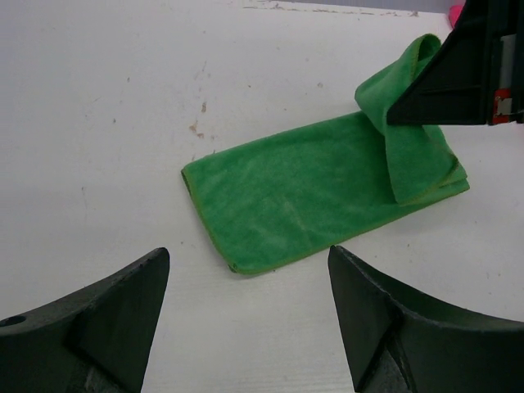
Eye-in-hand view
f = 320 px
* **the green towel @ (x=311, y=197) camera range:** 37.0 centimetres.
* **fingertip-to-green towel @ (x=311, y=197) lateral offset:** Right by 6.0 centimetres.
